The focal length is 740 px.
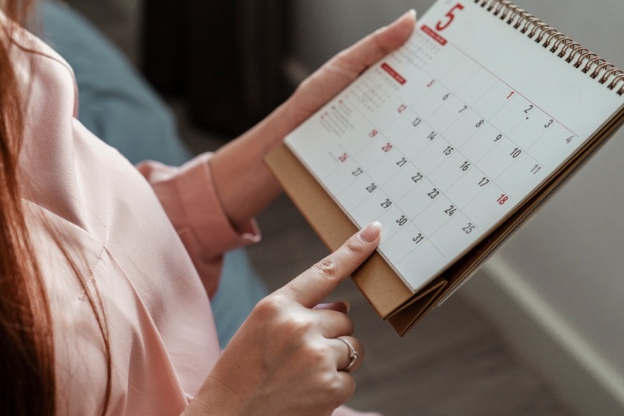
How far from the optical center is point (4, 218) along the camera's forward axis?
477mm

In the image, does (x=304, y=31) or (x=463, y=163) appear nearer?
(x=463, y=163)

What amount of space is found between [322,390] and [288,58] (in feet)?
4.42

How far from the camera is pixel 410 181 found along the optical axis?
0.65 metres

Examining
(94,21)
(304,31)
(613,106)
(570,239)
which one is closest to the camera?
(613,106)

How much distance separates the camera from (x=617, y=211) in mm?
1076

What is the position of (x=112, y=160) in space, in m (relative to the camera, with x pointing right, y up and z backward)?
(-0.20, 0.05, -0.72)

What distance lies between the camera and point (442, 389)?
129 cm

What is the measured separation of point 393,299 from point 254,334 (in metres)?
0.12

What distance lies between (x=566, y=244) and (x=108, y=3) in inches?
74.1

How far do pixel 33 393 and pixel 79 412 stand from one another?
0.05 m

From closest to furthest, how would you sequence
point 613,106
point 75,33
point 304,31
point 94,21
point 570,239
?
point 613,106, point 570,239, point 75,33, point 304,31, point 94,21

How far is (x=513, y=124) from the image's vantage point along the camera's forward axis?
2.05 feet

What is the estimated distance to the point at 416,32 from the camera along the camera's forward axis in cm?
74

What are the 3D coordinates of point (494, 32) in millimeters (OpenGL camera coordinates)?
(161, 156, -680)

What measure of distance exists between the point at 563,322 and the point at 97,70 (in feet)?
3.13

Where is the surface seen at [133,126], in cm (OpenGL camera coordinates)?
(-32, 15, -132)

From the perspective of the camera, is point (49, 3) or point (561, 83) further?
point (49, 3)

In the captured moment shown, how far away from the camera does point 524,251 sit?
1.29 m

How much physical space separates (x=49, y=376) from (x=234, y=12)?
133cm

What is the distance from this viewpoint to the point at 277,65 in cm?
174

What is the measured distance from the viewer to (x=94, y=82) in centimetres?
137

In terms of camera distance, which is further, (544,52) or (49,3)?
(49,3)
